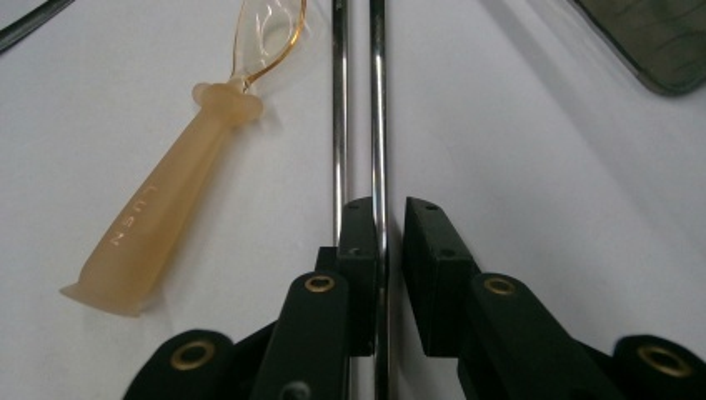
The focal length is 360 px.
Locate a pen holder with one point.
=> can't see any pen holder
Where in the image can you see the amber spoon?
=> (167,209)
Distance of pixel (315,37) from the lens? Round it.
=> 6 inches
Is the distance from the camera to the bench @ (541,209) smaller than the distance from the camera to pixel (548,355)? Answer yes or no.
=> no
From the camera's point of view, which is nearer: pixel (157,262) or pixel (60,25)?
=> pixel (157,262)
